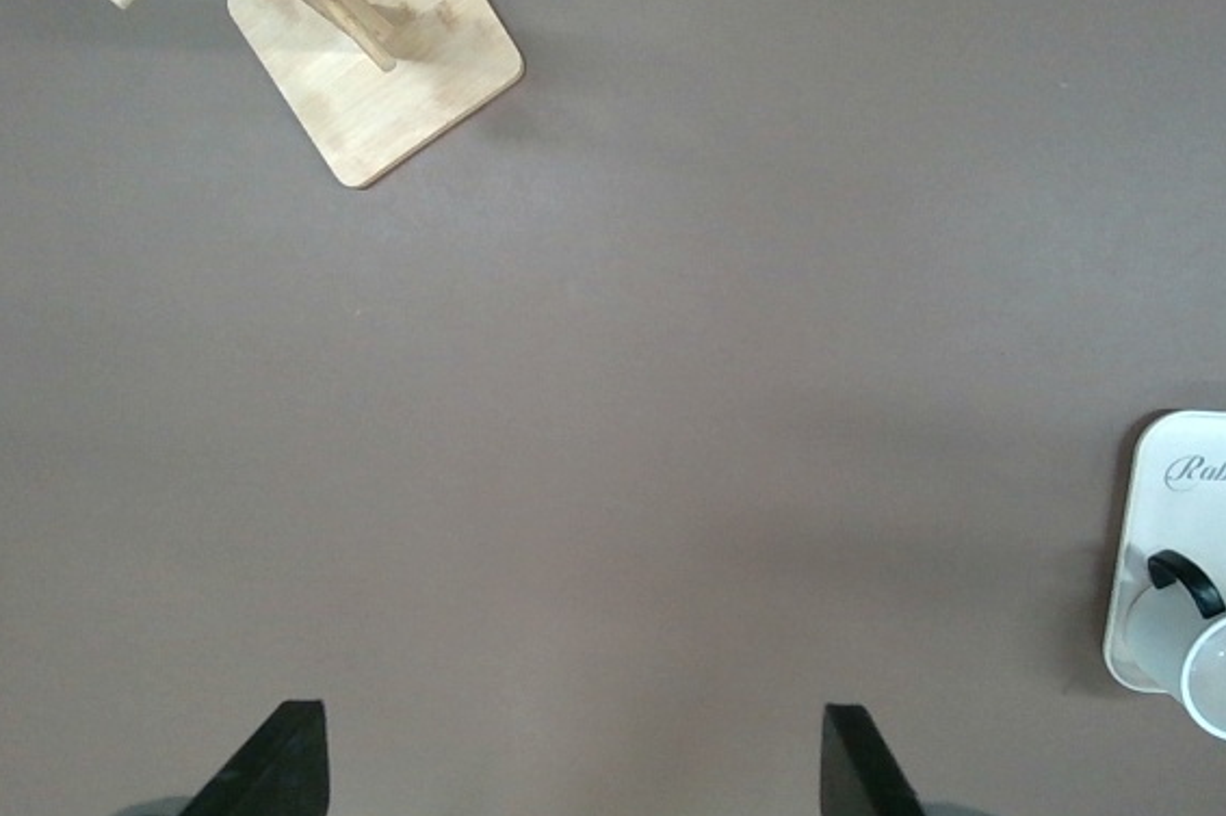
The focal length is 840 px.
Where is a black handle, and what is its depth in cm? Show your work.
Pixel: (1170, 570)
Edges: (1149, 557), (1224, 607)
Span in the image = sqrt((1224 - 1149)**2 + (607 - 557)**2) = 90 px
Real span ~ 6.1 cm
Distance = focal length * real span / span in the image = 840 * 6.1 / 90 = 56.9 cm
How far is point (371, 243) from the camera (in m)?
0.627
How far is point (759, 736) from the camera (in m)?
0.679
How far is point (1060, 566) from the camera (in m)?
0.642
